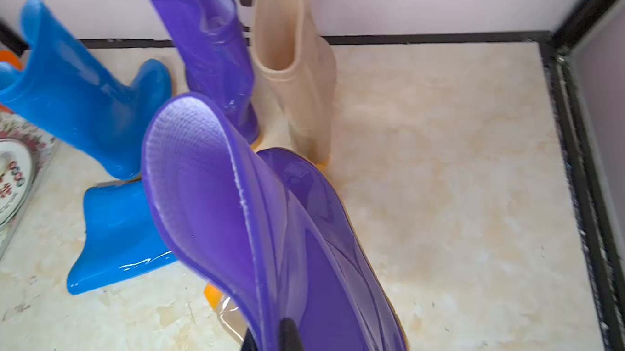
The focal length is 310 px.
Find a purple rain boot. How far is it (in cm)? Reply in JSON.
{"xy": [196, 8], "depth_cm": 33.8}
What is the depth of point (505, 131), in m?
0.482
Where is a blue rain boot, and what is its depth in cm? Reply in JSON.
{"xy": [126, 249], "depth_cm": 47.9}
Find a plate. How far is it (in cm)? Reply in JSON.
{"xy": [0, 202], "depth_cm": 58.9}
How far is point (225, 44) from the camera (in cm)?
32.4
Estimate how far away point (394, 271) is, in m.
0.436
